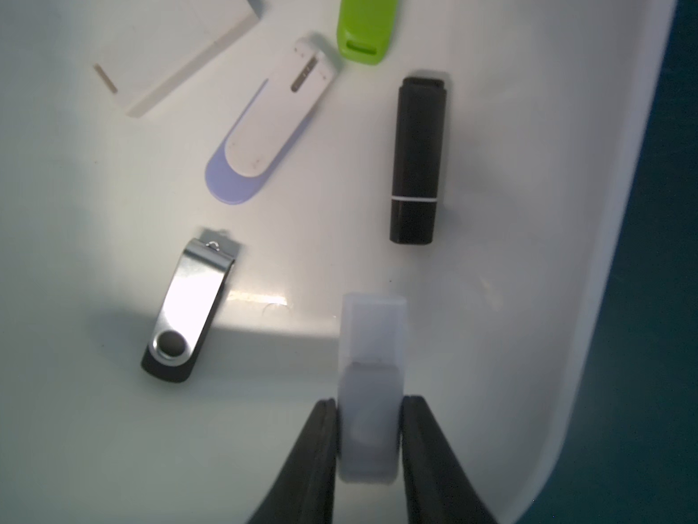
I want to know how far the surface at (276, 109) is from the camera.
11.2 centimetres

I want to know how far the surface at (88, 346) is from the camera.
13.1 centimetres

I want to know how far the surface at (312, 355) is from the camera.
14.1 centimetres

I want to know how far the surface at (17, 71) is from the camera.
10.3 centimetres

